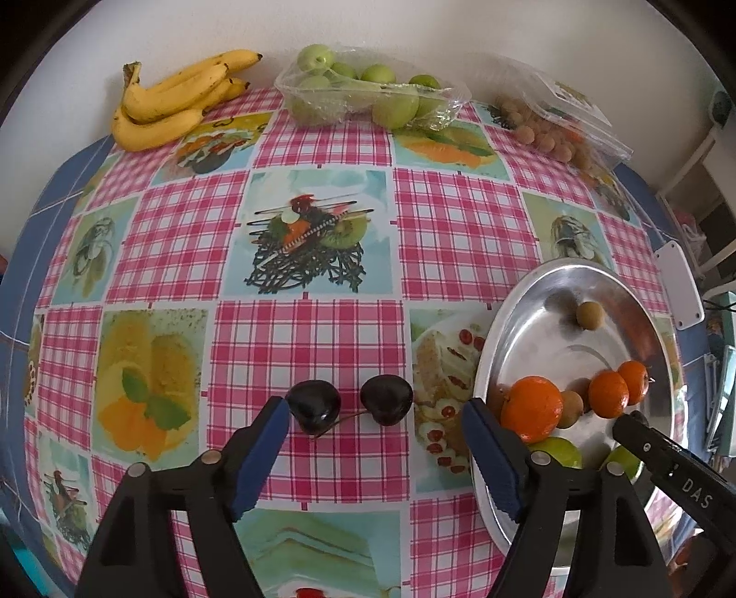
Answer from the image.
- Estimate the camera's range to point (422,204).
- I'd say 8.3 inches.
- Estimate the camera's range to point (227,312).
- I'd say 6.7 inches.
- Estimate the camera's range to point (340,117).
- I'd say 8.6 inches.
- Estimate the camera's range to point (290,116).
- I'd say 9.6 inches.
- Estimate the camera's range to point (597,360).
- I'd say 7.2 inches.
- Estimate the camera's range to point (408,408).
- I'd say 5.8 inches.
